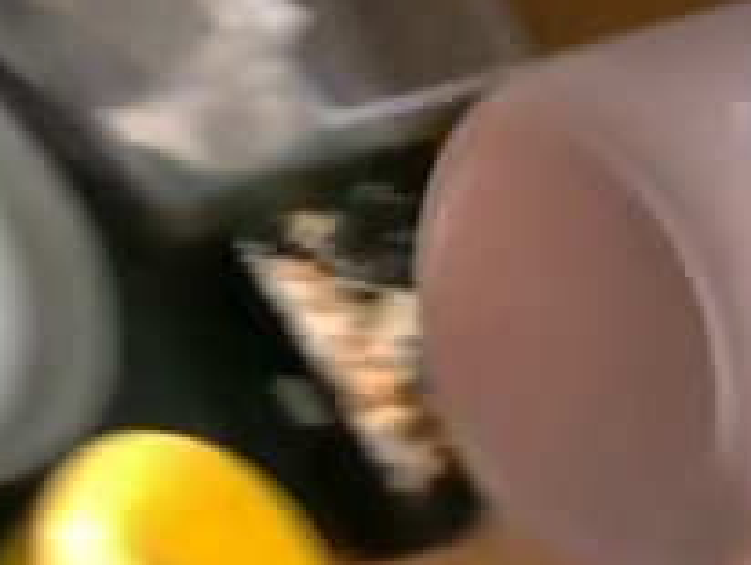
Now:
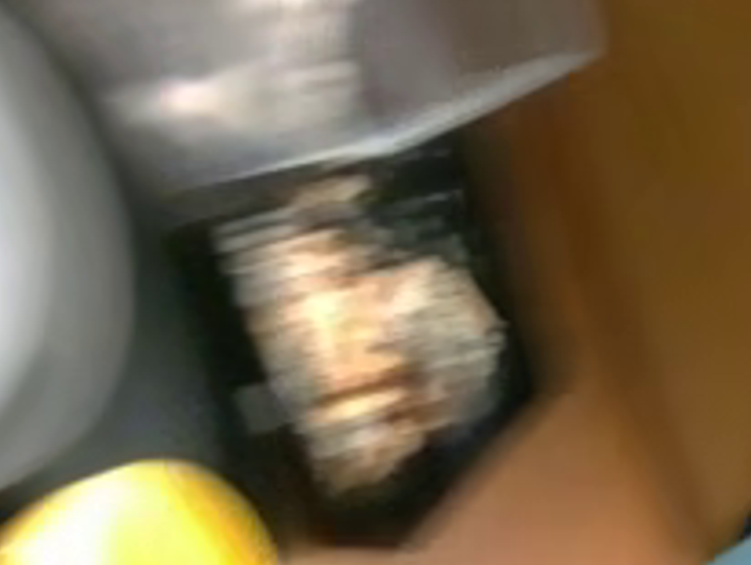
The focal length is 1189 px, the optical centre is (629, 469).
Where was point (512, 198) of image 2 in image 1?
hidden
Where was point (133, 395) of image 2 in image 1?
[136, 391]
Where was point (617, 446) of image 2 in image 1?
hidden
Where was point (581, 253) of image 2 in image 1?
hidden
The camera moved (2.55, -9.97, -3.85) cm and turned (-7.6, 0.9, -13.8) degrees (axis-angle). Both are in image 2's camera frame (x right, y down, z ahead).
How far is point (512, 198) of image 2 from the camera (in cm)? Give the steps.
In image 1: hidden, so can't triangulate
Depth by eye ≈ 82.4 cm
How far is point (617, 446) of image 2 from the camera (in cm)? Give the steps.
In image 1: hidden, so can't triangulate
Depth by eye ≈ 93.6 cm
